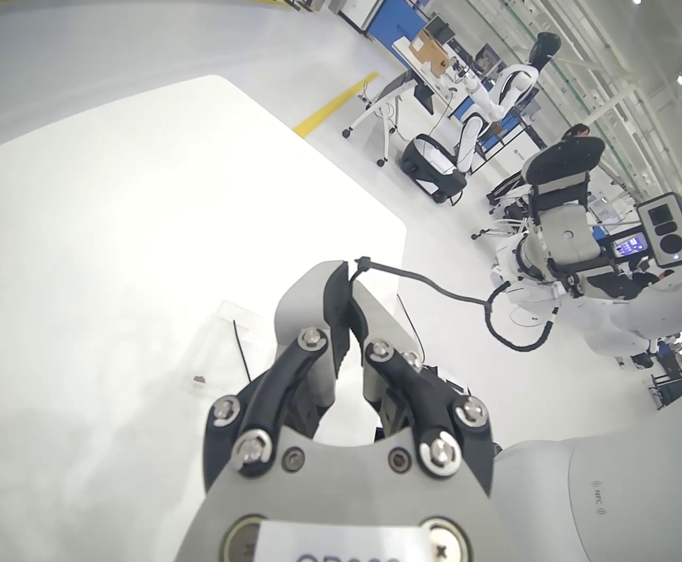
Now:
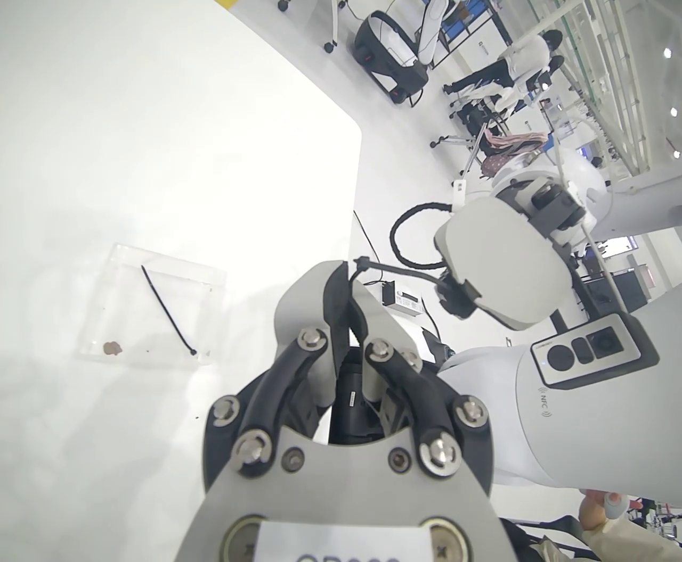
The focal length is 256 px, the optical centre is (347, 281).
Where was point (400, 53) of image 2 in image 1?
[441, 164]
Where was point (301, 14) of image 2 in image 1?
[359, 139]
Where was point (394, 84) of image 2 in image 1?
[436, 188]
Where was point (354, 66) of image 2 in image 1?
[401, 176]
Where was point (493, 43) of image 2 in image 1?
[528, 150]
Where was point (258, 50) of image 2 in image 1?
[330, 172]
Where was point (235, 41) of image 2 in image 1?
[314, 167]
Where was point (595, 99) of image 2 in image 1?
[641, 191]
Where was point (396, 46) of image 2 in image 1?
[437, 159]
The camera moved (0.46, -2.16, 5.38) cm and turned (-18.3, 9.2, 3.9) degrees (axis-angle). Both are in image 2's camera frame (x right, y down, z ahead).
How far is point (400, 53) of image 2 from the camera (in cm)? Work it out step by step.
In image 1: (441, 164)
Lens distortion: too large to triangulate
Depth ≈ 200.0 cm
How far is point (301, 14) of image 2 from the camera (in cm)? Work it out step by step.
In image 1: (359, 139)
Lens distortion: too large to triangulate
Depth ≈ 183.2 cm
